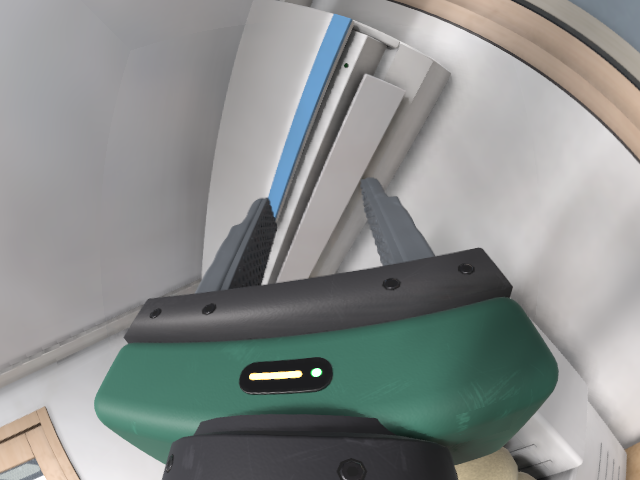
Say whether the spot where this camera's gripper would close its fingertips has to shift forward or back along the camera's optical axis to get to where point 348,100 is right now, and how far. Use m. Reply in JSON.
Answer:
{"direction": "forward", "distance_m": 0.125}

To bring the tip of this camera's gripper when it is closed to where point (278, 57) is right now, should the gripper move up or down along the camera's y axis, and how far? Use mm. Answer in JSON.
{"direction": "up", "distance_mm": 216}

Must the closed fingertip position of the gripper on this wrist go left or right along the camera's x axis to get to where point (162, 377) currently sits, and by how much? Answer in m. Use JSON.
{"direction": "left", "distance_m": 0.035}

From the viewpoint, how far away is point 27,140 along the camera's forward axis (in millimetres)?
249

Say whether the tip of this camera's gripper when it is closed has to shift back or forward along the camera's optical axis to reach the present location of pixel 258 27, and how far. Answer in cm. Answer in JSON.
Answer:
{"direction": "forward", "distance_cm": 13.0}

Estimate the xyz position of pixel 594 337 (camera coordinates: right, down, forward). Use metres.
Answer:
(0.461, 0.164, 0.287)

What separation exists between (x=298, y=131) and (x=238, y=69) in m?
0.169

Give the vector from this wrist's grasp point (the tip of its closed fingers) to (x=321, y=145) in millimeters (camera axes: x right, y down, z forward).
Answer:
(4, -96, 156)

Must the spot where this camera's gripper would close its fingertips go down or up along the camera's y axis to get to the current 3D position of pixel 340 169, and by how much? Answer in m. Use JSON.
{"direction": "up", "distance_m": 0.071}

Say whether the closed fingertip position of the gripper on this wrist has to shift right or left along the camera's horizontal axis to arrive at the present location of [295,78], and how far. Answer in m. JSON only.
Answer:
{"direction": "left", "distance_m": 0.029}

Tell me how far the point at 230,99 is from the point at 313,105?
0.610 feet

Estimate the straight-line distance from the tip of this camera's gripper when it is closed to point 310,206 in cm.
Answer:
22.3

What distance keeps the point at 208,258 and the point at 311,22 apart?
557mm

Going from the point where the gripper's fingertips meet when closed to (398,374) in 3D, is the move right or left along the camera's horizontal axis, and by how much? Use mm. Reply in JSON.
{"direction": "right", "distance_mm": 16}

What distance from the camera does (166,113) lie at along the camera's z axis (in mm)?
439

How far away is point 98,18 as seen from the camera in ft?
0.727

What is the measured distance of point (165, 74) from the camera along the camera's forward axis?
38.0cm

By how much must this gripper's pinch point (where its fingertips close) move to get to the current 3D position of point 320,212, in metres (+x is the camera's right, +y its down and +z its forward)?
(0.003, -0.018, 0.235)

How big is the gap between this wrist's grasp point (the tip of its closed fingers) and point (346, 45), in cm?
21.4

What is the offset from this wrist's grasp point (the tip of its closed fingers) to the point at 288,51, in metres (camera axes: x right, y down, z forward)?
(-0.038, -0.215, 0.114)
